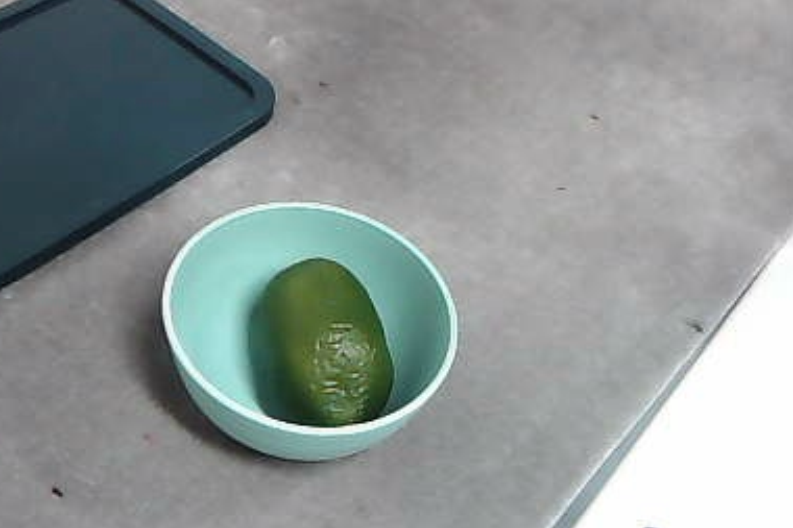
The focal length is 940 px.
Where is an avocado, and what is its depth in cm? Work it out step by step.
Pixel: (326, 364)
Edge pixels: (261, 352), (383, 333)
Apparent size = √((383 − 261)² + (352 − 333)²) = 123 px
Real size ≈ 5.2 cm
Depth = focal length × real size / apparent size = 940 × 5.2 / 123 = 39.7 cm
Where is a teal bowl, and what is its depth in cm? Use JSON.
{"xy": [220, 270], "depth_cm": 41.5}
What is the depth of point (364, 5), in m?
0.617
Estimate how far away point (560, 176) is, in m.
0.535
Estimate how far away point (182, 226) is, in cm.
47.8
